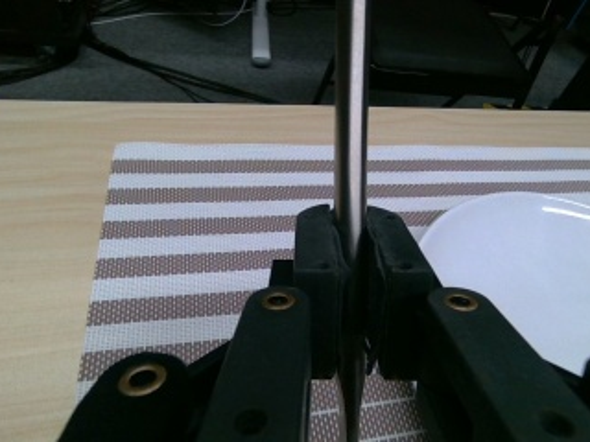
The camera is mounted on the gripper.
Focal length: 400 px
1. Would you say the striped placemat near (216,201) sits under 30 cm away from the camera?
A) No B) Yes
B) Yes
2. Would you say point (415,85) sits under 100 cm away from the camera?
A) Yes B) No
A) Yes
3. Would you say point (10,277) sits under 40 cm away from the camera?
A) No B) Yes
B) Yes
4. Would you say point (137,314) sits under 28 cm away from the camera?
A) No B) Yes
B) Yes
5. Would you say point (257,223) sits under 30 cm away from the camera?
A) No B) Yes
B) Yes
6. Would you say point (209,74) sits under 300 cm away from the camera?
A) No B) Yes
B) Yes
